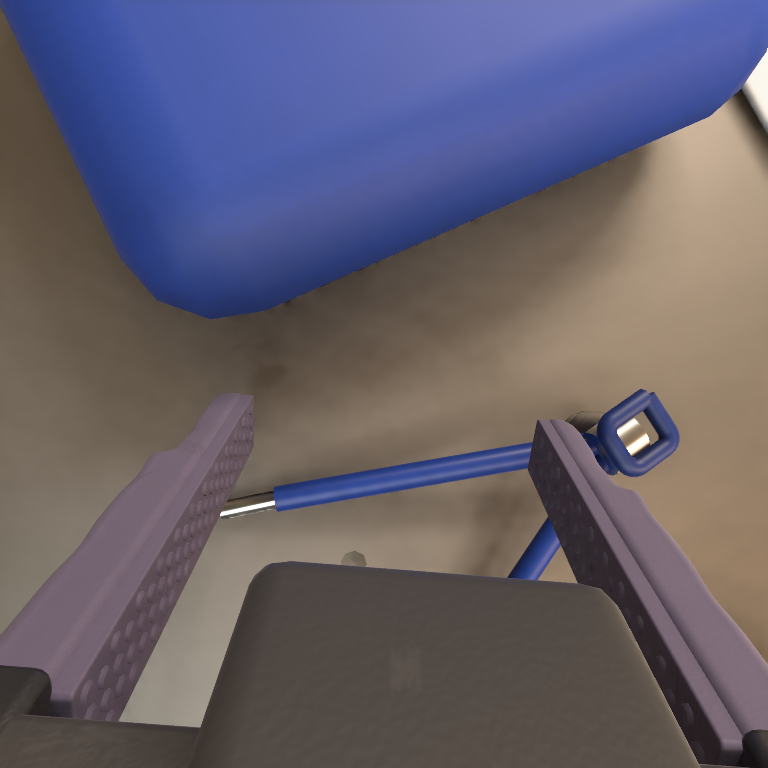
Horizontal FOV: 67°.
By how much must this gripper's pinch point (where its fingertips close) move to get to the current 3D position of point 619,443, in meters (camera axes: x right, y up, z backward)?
(0.068, -0.004, -0.004)

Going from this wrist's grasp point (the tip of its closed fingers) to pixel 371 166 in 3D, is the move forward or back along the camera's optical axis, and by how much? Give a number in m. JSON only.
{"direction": "back", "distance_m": 0.024}

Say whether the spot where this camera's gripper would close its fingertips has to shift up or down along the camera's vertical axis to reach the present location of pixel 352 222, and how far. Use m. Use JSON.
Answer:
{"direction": "up", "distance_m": 0.056}

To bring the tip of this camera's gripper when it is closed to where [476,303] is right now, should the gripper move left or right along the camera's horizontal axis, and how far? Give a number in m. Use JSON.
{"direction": "right", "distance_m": 0.030}

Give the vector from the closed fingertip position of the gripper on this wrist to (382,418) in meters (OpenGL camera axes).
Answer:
(-0.003, 0.003, -0.025)

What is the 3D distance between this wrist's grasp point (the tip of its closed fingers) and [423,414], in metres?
0.030

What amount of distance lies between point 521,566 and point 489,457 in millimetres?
35

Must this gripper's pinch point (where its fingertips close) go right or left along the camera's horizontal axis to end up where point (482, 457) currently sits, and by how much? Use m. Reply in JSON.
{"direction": "right", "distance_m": 0.028}

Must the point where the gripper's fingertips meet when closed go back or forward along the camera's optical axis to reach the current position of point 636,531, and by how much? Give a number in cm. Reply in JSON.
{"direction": "back", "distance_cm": 5.4}

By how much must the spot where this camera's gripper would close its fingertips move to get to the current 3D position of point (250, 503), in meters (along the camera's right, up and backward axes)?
(-0.044, -0.023, -0.009)

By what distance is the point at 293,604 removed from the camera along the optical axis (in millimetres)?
44

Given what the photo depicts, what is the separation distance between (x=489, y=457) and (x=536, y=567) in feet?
0.120

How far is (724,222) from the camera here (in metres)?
0.222

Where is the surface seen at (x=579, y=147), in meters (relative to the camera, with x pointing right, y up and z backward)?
(0.057, 0.069, -0.168)

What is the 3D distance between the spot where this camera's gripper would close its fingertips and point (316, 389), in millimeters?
36

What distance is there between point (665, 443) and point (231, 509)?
0.440 feet

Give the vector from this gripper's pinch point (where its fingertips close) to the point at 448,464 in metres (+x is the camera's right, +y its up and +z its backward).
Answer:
(0.017, -0.011, -0.011)

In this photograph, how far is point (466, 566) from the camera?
191 millimetres

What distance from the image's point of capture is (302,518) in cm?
18.5

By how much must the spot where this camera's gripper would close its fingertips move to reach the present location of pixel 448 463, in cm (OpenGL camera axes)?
(1.7, -1.1, -1.1)
